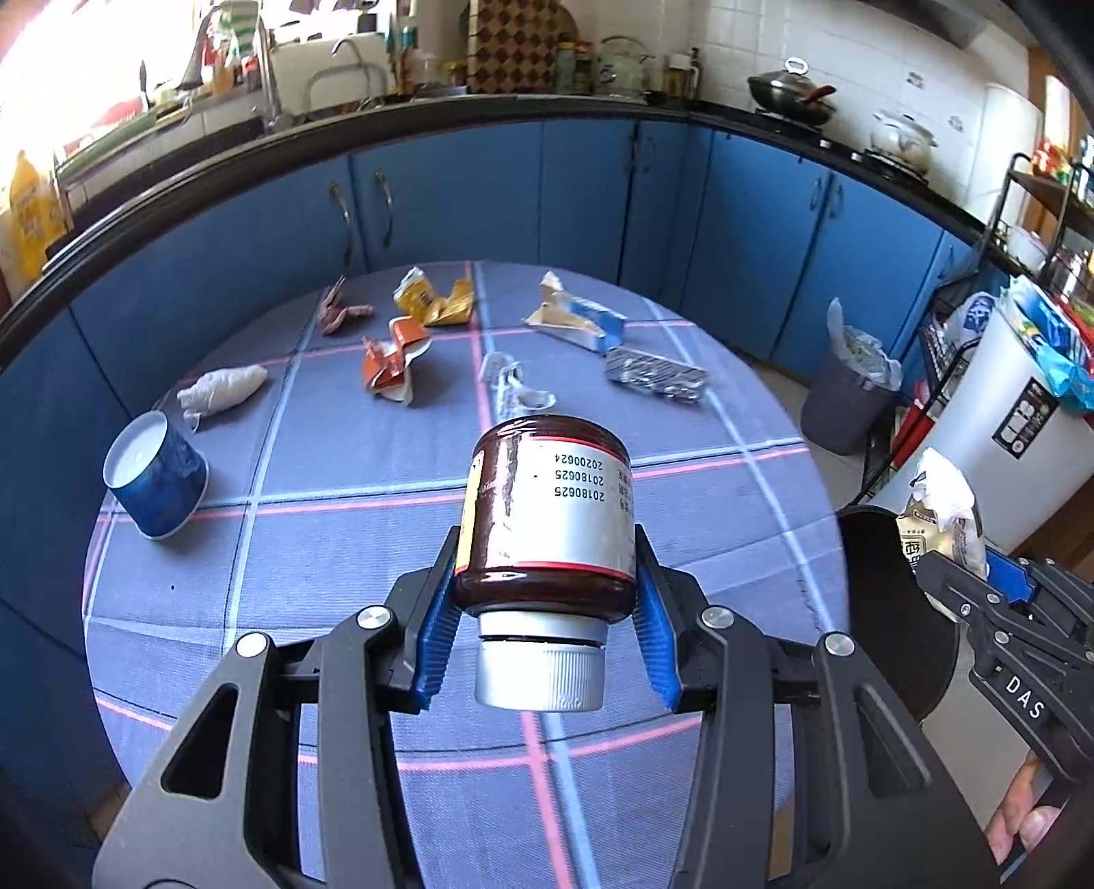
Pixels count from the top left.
Euclidean the yellow wrapper at pixel column 416, row 295–the white tissue wad at pixel column 218, row 390: 19 cm
width of the brown pill bottle: 4 cm
more remote of the brown pill bottle and the white tissue wad at pixel column 218, row 390: the white tissue wad
range to the yellow wrapper at pixel column 416, row 295: 35 cm
